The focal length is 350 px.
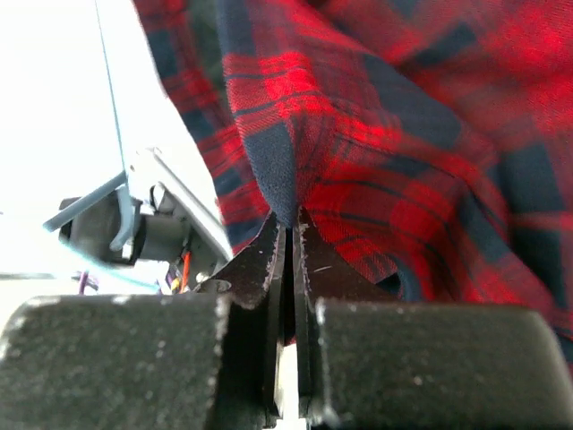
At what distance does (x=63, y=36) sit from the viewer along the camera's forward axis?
21.50 inches

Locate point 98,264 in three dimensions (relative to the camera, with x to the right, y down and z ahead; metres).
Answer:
(-0.215, 0.050, 0.386)

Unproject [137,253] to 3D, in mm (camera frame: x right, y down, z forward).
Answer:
(-192, 42, 435)

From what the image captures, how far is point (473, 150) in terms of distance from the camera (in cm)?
20.3

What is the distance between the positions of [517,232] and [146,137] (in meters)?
0.643

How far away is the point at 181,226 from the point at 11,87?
356mm

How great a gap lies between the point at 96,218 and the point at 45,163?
306mm

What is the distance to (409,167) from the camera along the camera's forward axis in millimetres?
195

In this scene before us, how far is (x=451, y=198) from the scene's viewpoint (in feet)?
0.648

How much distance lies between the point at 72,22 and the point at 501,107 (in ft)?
2.088

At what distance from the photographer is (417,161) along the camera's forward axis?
19.5cm

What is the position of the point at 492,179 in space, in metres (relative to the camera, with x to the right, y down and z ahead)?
(0.118, -0.023, 0.201)

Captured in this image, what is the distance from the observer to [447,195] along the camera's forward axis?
197 millimetres

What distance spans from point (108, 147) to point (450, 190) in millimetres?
626

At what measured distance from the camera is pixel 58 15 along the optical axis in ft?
1.751

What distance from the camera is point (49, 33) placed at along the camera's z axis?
21.10 inches

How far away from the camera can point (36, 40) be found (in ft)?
1.737
